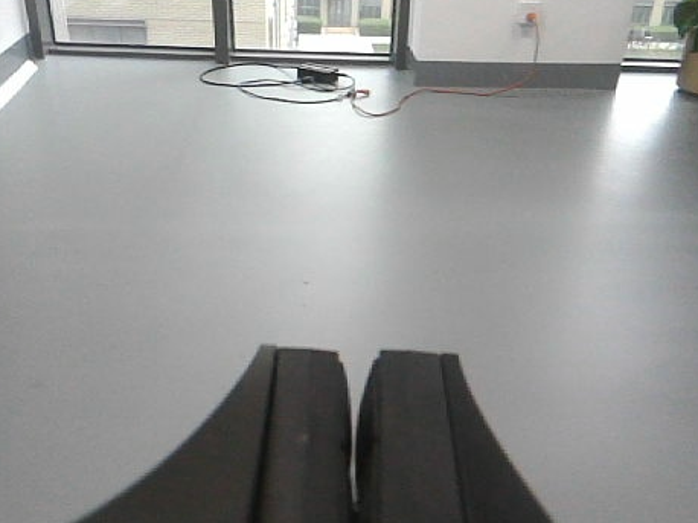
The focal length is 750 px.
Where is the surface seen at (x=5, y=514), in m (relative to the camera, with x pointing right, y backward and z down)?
(-0.550, -1.222, 0.405)

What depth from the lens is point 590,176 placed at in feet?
8.130

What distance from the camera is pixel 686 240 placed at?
6.914 ft

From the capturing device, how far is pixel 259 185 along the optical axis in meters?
2.338

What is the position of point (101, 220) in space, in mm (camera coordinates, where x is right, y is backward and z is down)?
(-692, -2099, -116)

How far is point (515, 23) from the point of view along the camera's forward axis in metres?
3.211

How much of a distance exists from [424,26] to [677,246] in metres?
1.590

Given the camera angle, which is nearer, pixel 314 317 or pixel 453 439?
pixel 453 439

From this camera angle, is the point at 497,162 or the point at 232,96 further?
the point at 232,96

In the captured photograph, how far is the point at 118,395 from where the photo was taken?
1.471 metres

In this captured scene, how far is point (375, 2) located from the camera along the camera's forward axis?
340.9 centimetres

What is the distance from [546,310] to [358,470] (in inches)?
68.59

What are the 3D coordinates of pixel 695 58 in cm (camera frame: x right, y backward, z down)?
(147.3, -322.7, -86.4)

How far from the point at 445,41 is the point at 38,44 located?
72.29 inches

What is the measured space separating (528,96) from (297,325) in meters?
1.920

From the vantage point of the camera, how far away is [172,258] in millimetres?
1933

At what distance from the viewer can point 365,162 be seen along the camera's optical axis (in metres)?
2.524

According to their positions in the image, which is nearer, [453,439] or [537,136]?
[453,439]

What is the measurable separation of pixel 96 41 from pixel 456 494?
12.308ft

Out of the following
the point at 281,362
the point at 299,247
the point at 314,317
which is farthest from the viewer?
the point at 299,247

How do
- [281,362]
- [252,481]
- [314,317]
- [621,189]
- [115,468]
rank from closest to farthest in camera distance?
[252,481]
[281,362]
[115,468]
[314,317]
[621,189]

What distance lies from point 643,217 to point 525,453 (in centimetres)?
111.2

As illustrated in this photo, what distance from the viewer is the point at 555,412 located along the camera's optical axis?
147.6 cm
